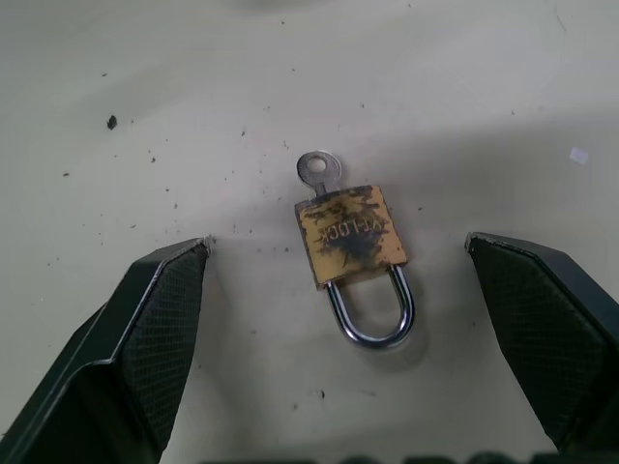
the camera and the brass padlock at (350,238) less than 2 in apart? Yes or no?
Answer: No.
Find which of point (72,251) and point (498,342) lies farther from the camera. Reply in plain English.
Answer: Of point (72,251) and point (498,342), the one sitting further away is point (72,251).
I'm trying to tell which is farther from the camera, point (323,120) or point (496,243). Reply in plain English.
Answer: Ranking point (323,120) and point (496,243) by depth, the farther comes out as point (323,120).
